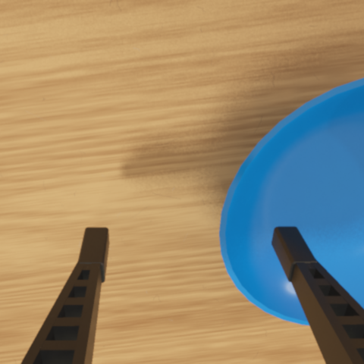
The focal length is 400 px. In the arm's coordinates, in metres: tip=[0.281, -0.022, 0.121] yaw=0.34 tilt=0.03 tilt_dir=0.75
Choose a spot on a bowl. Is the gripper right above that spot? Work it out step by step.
Bowl: at (358, 195)
Going straight down, the gripper lands at: (176, 173)
Offset right in the image ≈ 0.102 m
Offset up in the image ≈ -0.014 m
Image right, in the arm's axes = (cos(yaw), sin(yaw)) = (cos(0.34), sin(0.34)) = (0.943, 0.333)
Image up, in the arm's axes = (-sin(yaw), cos(yaw)) = (-0.333, 0.943)
Move = offset right × image right + offset up × image up = 0.102 × (0.943, 0.333) + (-0.014) × (-0.333, 0.943) = (0.101, 0.021) m
New position = tip + move = (0.281, -0.022) + (0.101, 0.021) = (0.382, -0.001) m
Distance to move = √(0.101² + 0.021²) = 0.103 m
Lined up (within 0.02 m)? 0.103 ≥ 0.02, so no
